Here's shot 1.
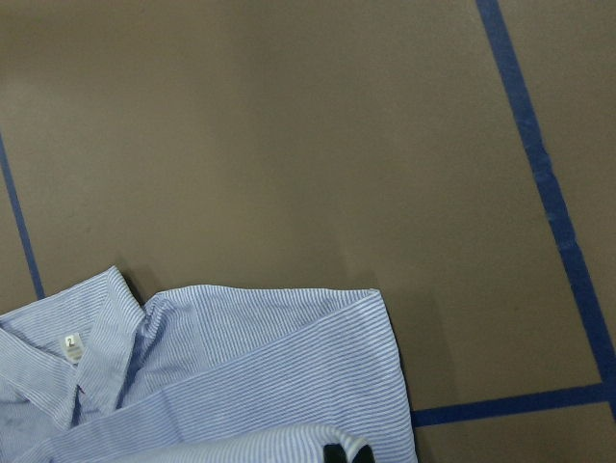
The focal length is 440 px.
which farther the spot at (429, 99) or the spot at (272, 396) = spot at (272, 396)
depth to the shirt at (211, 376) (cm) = 31.5
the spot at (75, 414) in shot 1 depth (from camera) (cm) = 37.2
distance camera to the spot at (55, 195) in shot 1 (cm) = 37.0
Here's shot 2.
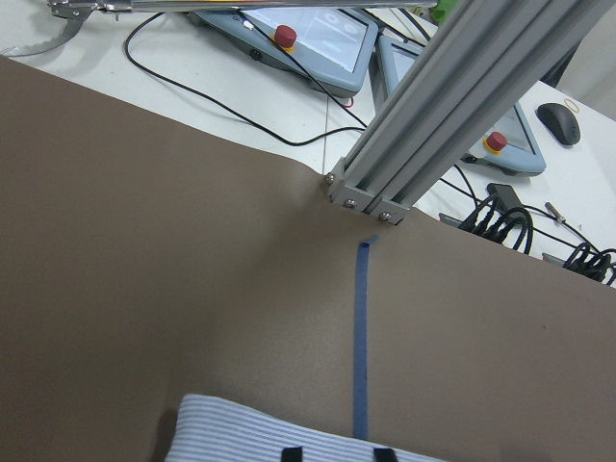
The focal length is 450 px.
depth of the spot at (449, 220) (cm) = 55.6
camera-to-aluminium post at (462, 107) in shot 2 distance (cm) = 28.4
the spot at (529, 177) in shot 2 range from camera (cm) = 73.9
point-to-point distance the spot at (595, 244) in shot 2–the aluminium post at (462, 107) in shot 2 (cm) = 55.8
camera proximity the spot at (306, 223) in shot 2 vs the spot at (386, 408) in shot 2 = spot at (386, 408) in shot 2
